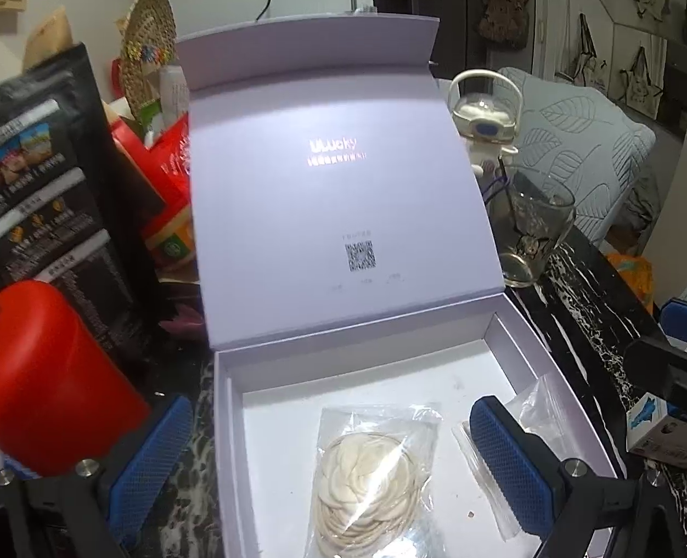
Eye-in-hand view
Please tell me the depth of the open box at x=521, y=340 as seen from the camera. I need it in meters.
Around 0.227 metres.
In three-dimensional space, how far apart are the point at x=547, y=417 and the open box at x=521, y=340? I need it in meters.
My estimate is 0.066 metres.
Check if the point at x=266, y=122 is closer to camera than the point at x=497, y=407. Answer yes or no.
no
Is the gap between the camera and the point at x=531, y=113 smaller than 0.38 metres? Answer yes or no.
no
